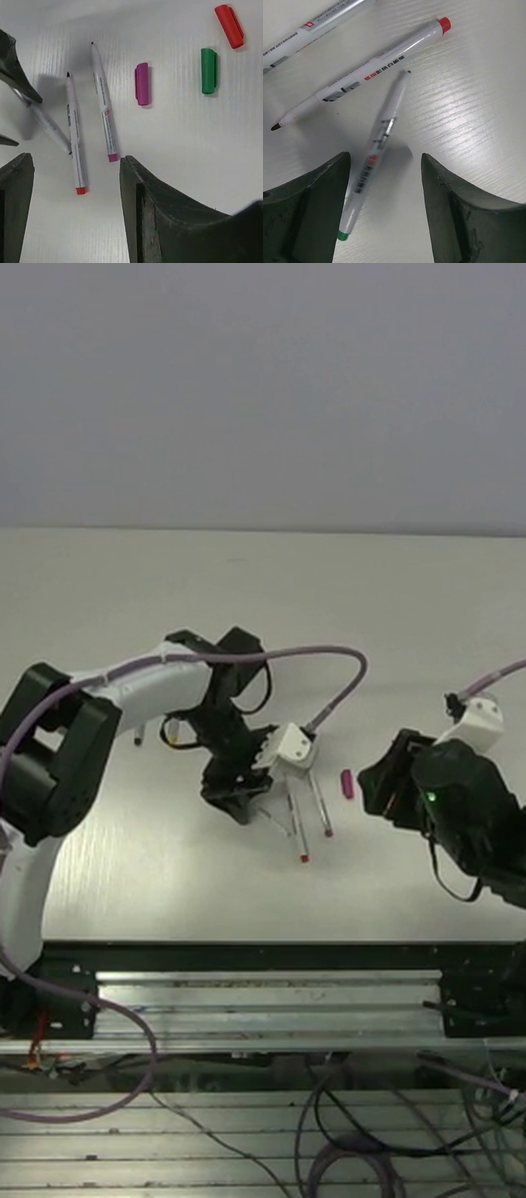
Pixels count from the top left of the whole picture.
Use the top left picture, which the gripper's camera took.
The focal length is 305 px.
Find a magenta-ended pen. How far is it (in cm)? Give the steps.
Location: (104, 106)
Endpoints: (93, 43), (115, 161)
Apparent size = √((115 - 93)² + (161 - 43)²) = 120 px
Real size ≈ 13.0 cm
Depth = focal length × real size / apparent size = 305 × 13.0 / 120 = 33.0 cm
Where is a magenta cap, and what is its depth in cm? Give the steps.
Location: (143, 83)
Endpoints: (142, 62), (142, 105)
Apparent size = 105 - 62 = 43 px
Real size ≈ 4.2 cm
Depth = focal length × real size / apparent size = 305 × 4.2 / 43 = 29.8 cm
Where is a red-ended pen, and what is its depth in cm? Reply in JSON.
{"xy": [76, 135], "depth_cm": 32.8}
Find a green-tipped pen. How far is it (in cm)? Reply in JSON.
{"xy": [47, 123], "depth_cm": 34.4}
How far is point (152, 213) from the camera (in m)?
0.077
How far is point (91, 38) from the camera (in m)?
0.337
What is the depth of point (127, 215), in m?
0.120
